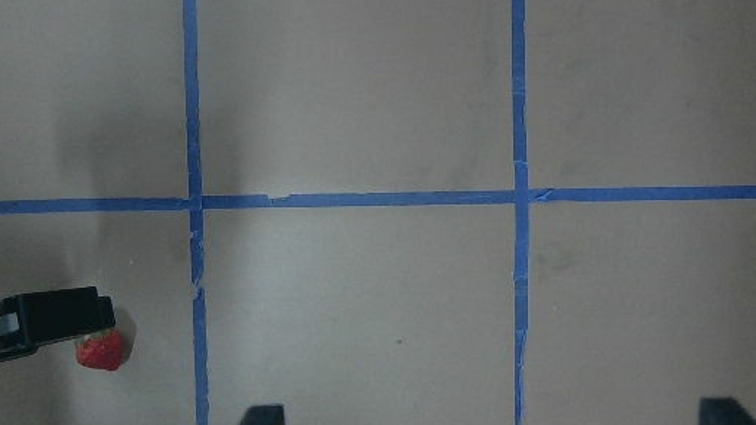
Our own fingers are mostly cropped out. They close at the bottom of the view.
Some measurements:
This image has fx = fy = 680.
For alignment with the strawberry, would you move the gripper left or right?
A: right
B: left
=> B
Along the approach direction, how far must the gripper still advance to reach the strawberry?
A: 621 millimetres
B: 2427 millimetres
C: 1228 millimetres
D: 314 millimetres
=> D
